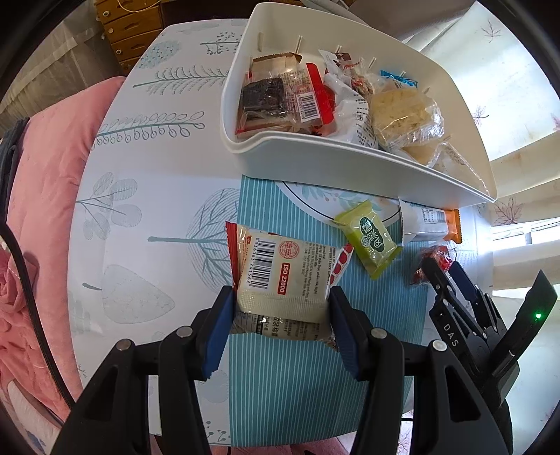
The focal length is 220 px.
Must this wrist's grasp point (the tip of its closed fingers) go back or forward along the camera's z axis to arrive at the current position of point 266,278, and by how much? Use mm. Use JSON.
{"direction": "back", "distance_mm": 23}

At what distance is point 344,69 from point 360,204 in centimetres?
19.8

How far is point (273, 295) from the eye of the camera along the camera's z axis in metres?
0.10

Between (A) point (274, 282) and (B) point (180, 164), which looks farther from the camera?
(B) point (180, 164)

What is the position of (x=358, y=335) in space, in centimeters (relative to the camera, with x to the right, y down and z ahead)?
(3.0, 3.6, 7.0)

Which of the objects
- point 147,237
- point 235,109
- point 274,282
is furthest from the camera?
point 147,237

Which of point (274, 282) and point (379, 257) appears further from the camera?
point (379, 257)

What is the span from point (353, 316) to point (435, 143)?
0.538ft

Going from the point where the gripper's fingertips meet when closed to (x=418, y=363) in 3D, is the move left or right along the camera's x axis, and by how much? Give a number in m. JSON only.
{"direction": "right", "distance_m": 0.052}

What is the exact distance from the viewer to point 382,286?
20.9cm

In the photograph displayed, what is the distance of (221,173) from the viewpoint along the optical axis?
0.20 m

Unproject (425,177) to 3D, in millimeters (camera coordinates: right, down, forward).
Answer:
(124, -51, 146)

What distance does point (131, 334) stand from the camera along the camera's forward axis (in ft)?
0.53

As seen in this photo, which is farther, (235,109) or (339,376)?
(339,376)

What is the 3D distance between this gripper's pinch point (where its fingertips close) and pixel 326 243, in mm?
93

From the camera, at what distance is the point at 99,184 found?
17.6 cm

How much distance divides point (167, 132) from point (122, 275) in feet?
0.52

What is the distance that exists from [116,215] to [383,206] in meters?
0.29

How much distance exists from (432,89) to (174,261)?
18.32 inches

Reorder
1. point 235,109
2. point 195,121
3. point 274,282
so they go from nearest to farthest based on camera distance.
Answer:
point 274,282, point 235,109, point 195,121

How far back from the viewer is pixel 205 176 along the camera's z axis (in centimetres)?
19.6

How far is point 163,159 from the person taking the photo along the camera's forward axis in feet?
0.63

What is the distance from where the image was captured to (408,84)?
0.24 metres

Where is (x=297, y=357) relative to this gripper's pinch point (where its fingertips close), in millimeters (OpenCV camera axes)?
(19, 81, 55)

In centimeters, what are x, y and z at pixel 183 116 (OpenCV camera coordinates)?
(-10.8, -13.9, 20.2)

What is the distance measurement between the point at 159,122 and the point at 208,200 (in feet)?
0.40

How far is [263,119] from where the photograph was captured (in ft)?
0.57
